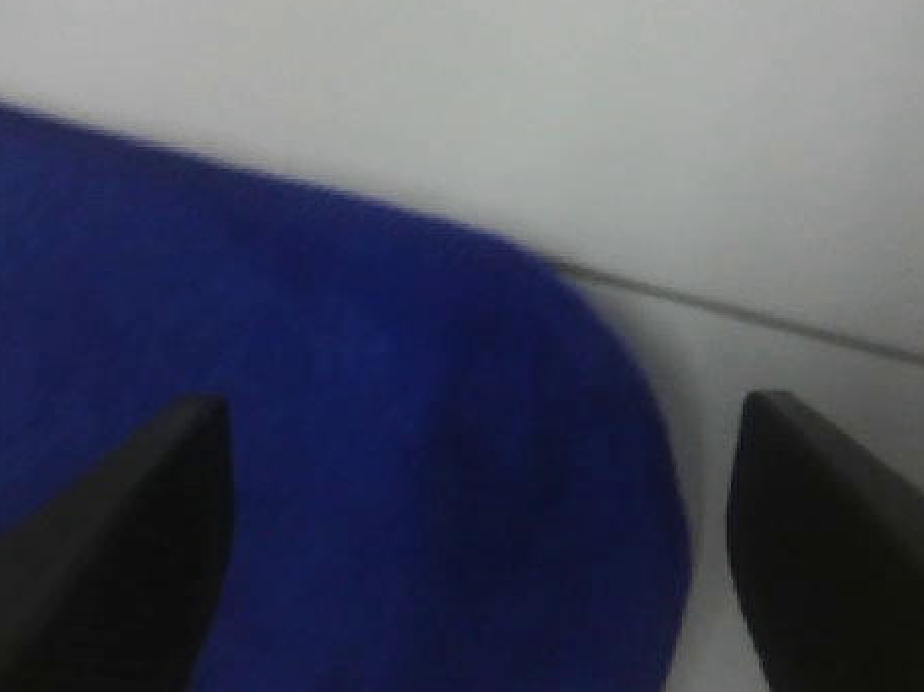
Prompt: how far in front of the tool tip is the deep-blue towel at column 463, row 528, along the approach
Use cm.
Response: 5.3

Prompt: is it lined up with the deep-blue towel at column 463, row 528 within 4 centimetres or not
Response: no

